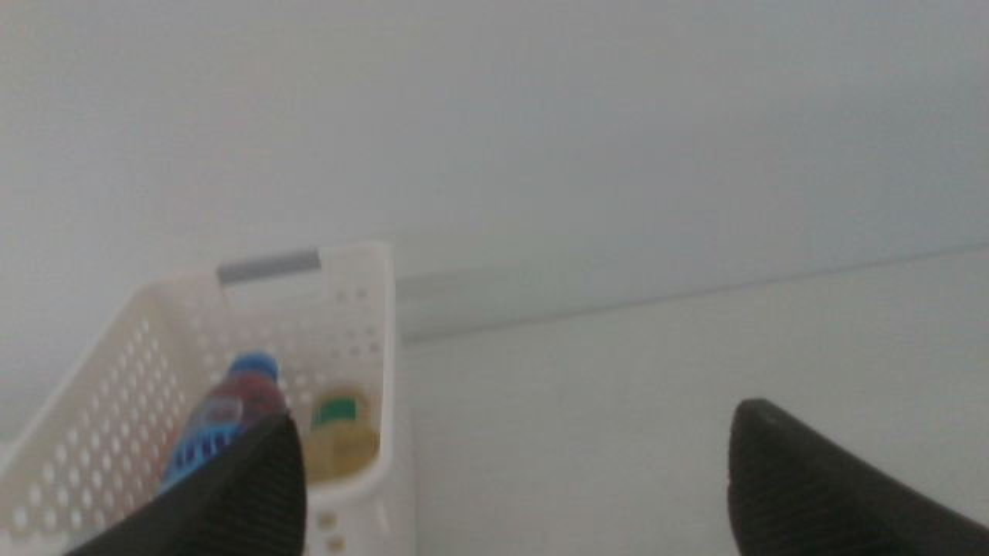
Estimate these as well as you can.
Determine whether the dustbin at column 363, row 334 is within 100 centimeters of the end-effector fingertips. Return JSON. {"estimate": true}
